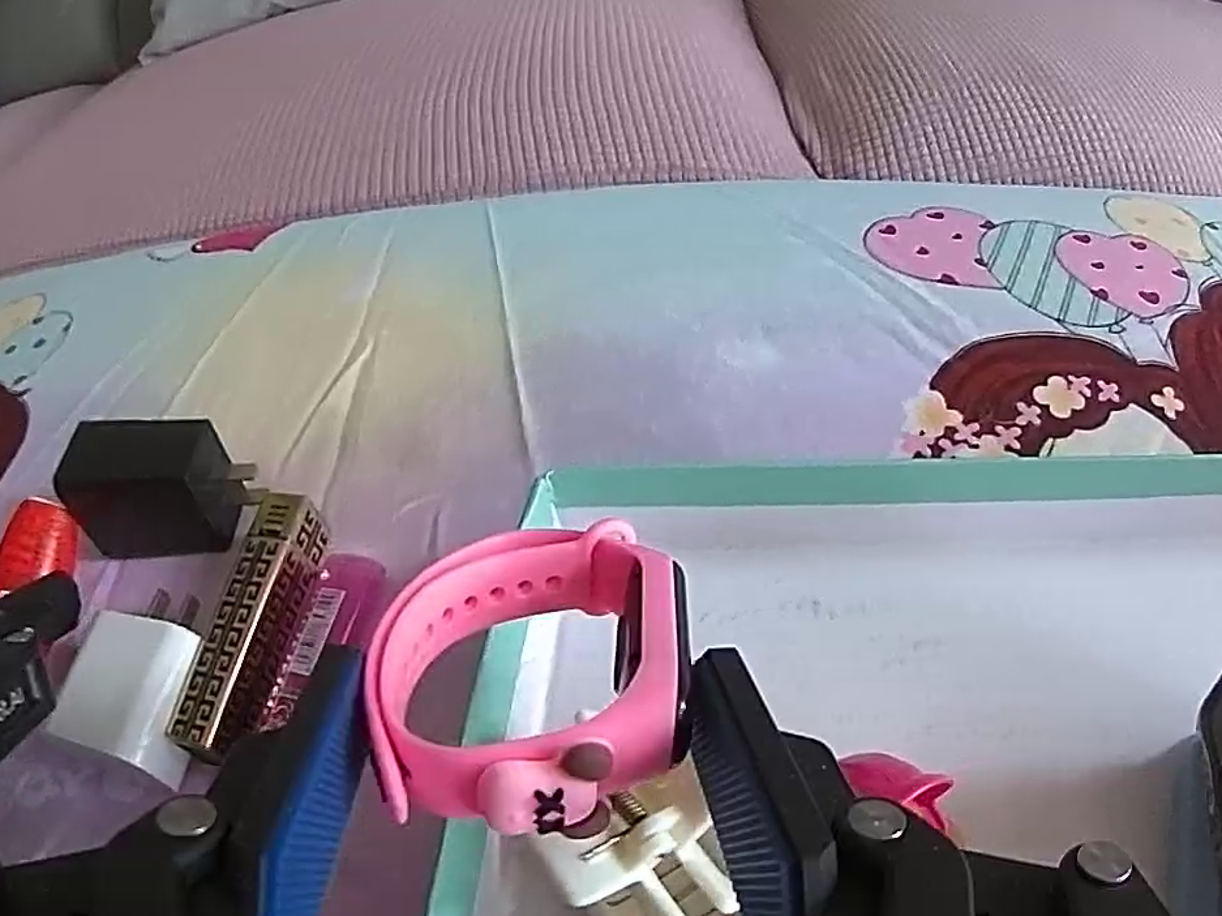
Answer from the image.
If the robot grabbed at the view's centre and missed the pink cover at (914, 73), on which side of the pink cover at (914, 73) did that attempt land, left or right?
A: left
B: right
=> A
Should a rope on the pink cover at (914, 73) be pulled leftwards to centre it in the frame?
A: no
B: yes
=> B
